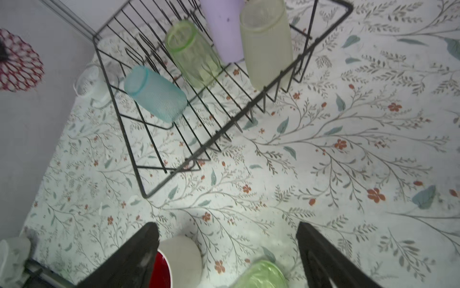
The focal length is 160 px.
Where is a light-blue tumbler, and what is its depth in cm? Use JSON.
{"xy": [152, 91], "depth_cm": 28.0}
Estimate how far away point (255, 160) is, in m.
0.289
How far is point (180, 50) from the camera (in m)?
0.273
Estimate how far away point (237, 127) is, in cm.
31.6
